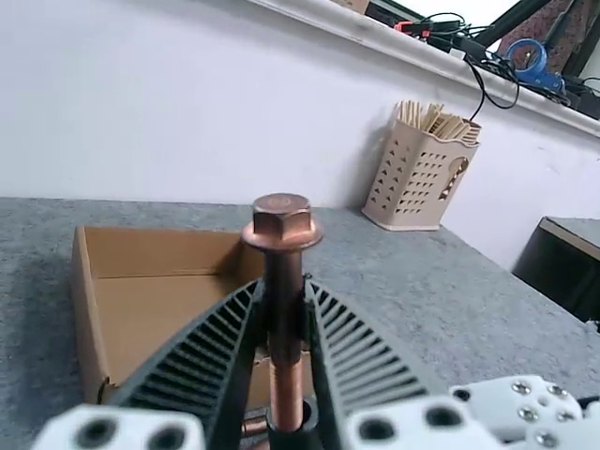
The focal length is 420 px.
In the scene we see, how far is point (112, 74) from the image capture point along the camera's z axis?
0.421 metres

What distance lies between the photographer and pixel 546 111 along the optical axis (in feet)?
2.945

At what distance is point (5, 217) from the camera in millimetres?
398

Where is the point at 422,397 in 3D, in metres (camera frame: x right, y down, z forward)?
(0.023, 0.033, 0.080)

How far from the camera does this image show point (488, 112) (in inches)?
31.23

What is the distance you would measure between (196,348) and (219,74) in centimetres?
43.7

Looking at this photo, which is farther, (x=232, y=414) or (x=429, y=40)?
(x=429, y=40)

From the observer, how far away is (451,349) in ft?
1.416

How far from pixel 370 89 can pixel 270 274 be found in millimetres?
551

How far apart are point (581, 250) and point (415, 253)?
932mm

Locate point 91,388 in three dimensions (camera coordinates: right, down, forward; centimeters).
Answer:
(-11.4, 8.9, 23.2)

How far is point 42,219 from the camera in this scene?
0.414 m

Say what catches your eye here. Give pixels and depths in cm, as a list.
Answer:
- copper bolt (281, 224): 10.6 cm
- cardboard box (88, 291): 27.0 cm

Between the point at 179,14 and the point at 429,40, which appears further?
the point at 429,40

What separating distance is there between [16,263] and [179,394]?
1.100ft

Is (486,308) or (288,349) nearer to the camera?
(288,349)

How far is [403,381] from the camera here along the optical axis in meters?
0.086

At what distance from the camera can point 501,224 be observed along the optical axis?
104.4cm
